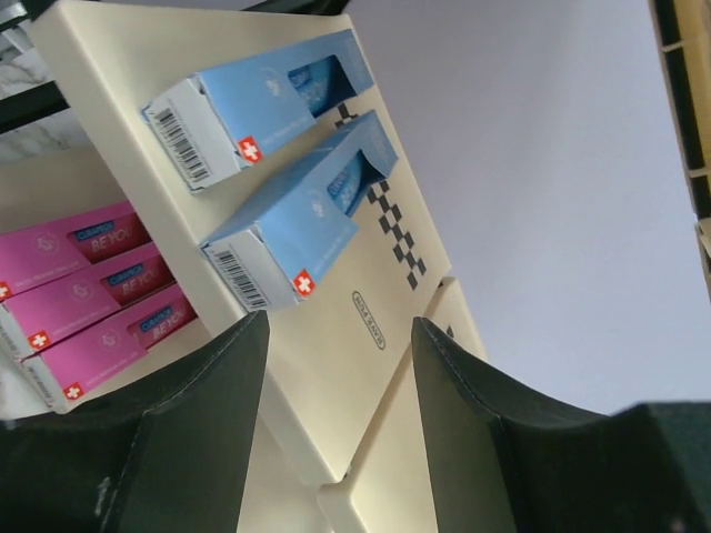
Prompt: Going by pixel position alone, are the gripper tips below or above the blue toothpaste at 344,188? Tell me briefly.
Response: In the photo, the gripper tips are below the blue toothpaste at 344,188.

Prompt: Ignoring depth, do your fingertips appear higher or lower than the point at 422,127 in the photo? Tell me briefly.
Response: The fingertips are lower in the photo.

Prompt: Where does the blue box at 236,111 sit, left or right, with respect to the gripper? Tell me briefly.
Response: My answer: left.

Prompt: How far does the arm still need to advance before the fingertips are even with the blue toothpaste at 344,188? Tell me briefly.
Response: Looks like 10.2 cm.

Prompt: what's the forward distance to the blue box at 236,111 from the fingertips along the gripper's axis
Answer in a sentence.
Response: I'd say 6.6 cm.

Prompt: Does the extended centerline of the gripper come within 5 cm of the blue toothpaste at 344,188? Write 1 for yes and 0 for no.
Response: 1

